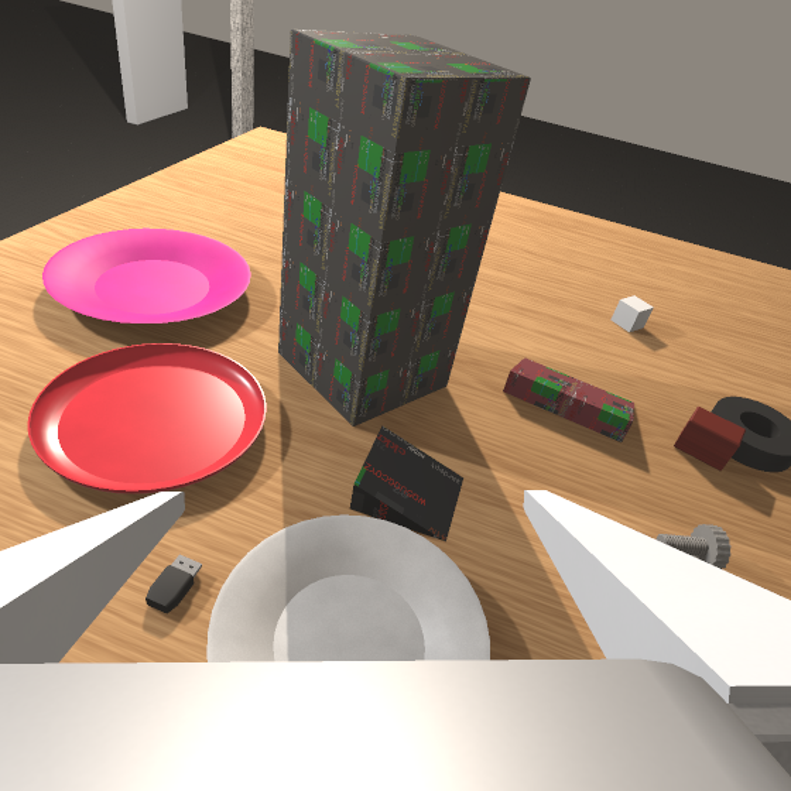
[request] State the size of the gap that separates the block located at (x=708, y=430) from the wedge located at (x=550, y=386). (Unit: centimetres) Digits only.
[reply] 3.8
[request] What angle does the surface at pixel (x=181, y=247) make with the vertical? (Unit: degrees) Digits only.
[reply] 67
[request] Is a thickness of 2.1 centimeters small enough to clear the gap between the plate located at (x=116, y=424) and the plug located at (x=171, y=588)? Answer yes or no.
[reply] yes
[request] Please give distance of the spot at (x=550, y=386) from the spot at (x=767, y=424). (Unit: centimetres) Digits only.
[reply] 19.3
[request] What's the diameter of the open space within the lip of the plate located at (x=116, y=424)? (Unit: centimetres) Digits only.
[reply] 14.6
